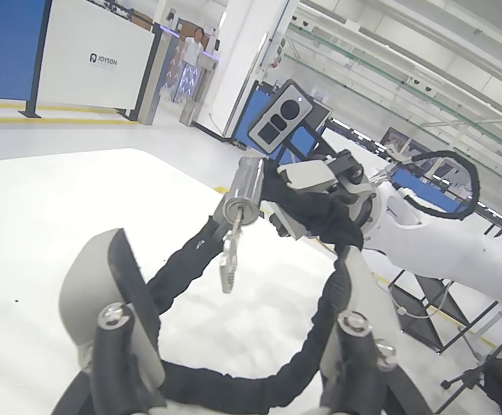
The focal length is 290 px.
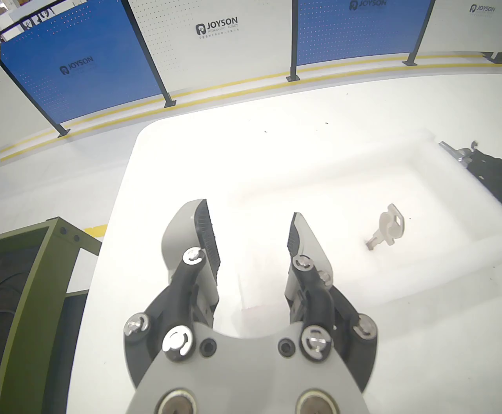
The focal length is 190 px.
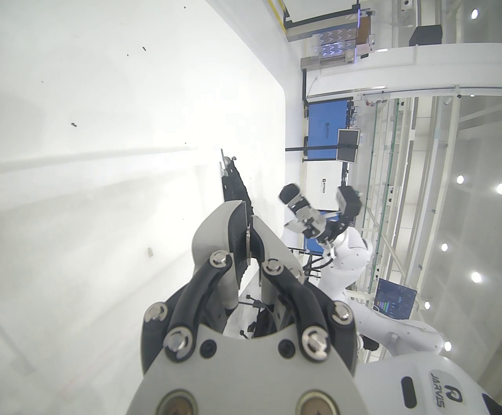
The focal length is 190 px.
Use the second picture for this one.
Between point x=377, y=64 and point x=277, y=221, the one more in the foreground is point x=277, y=221.
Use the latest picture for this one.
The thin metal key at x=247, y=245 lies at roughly 0.4 feet from the camera.
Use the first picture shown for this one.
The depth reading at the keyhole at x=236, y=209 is 0.4 feet.
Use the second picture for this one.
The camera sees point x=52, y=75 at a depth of 6.0 feet.
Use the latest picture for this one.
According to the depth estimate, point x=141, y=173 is 0.7 feet from the camera.
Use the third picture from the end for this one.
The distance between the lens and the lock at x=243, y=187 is 0.5 feet.
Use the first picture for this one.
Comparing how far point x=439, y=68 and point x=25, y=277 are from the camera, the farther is point x=439, y=68.
